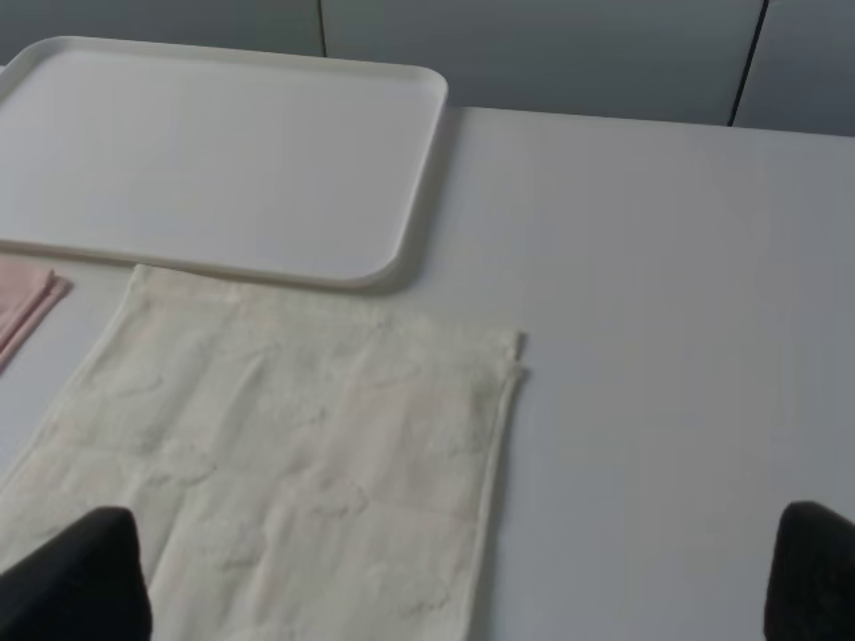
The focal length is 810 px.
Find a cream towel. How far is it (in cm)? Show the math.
Position in the image: (295, 456)
Edge pixels: (35, 435), (490, 507)
Apparent size = sqrt((490 - 35)^2 + (507 - 435)^2) = 461 px
True size ≈ 24.9 cm
Distance = focal length * true size / apparent size = 810 * 24.9 / 461 = 43.8 cm
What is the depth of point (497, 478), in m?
0.430
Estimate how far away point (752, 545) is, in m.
0.408
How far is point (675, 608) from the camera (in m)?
0.386
